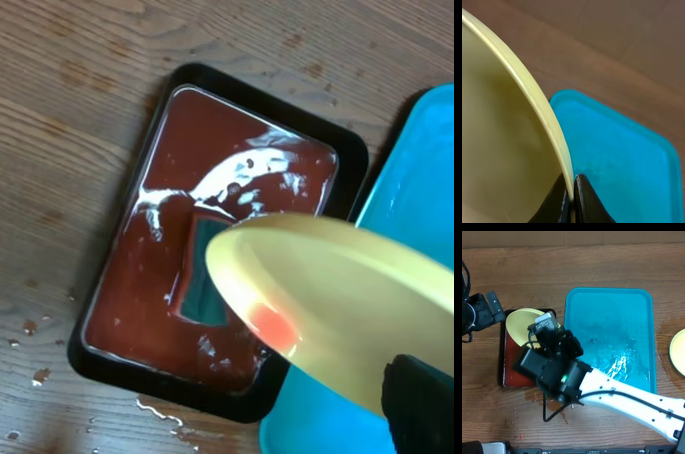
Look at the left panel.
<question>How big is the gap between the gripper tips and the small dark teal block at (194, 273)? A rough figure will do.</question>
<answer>26 cm</answer>
